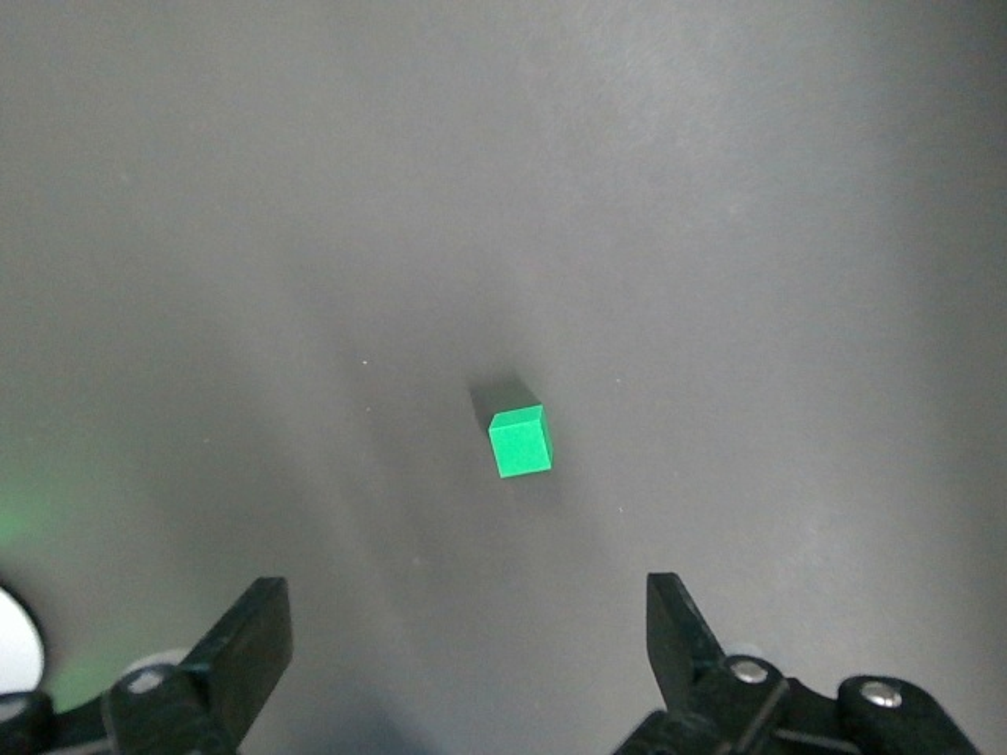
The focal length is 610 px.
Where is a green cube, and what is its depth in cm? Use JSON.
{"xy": [520, 431], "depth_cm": 40.5}
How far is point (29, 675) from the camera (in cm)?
51.8
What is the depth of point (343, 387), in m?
0.444
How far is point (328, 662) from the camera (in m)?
0.505
